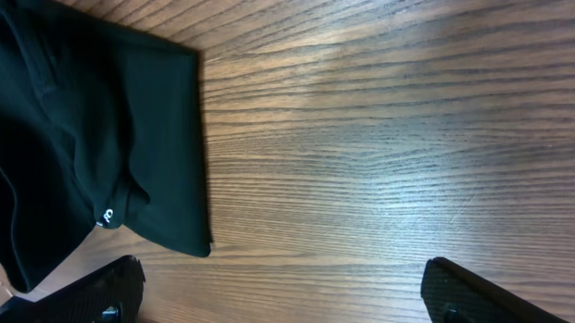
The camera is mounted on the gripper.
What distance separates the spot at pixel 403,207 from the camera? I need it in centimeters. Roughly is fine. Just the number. 19
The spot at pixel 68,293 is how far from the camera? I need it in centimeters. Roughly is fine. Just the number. 7
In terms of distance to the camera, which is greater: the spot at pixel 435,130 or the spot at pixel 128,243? spot at pixel 128,243
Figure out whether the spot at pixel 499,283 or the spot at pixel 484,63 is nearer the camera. spot at pixel 484,63
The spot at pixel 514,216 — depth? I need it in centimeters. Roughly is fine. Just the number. 17
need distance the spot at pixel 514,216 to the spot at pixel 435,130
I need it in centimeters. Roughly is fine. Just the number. 7
